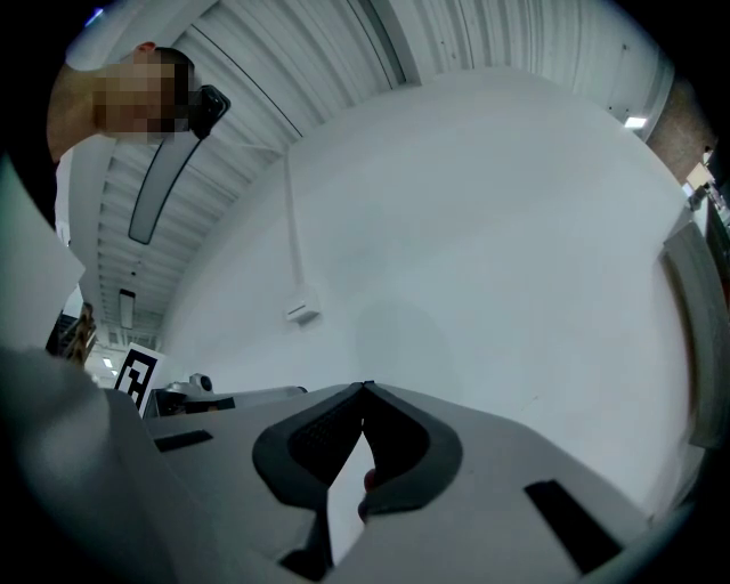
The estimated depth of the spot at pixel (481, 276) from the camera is 32.3 centimeters.
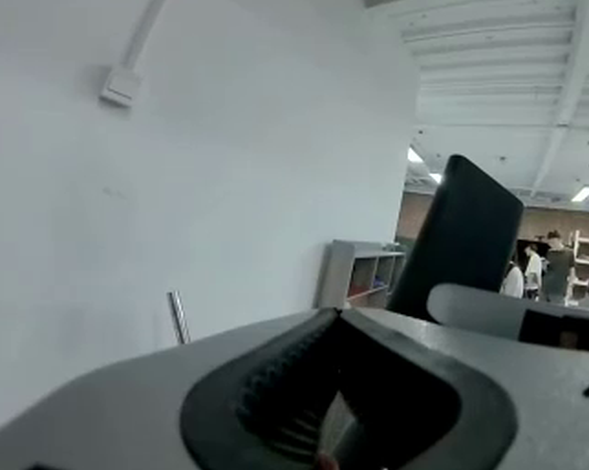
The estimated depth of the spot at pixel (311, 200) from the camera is 128.8 centimeters.
